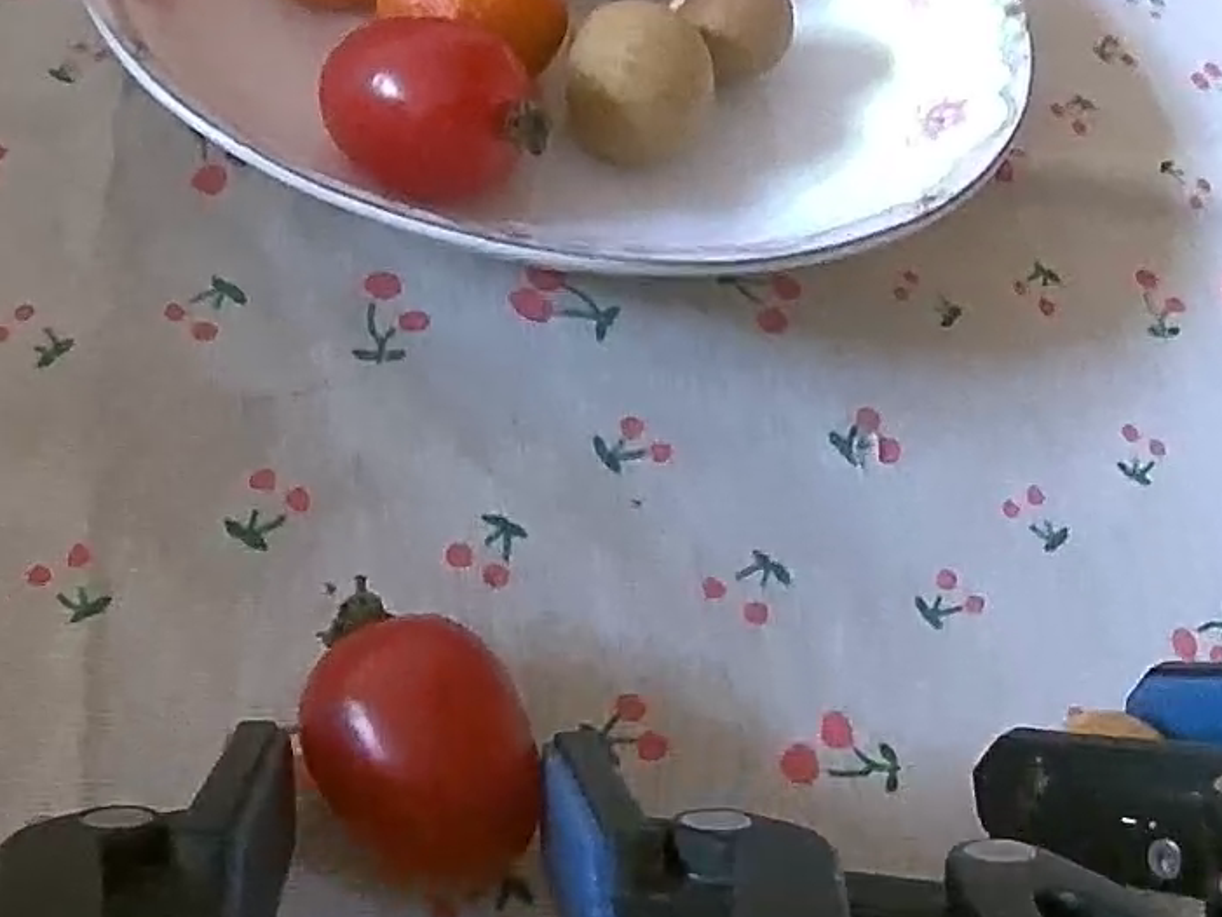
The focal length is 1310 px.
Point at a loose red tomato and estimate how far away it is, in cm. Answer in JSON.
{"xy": [417, 767], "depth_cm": 14.5}
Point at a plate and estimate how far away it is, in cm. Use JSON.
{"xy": [954, 122], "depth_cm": 21.9}
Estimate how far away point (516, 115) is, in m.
0.200
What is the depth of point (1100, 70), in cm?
27.5
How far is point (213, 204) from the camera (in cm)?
22.5
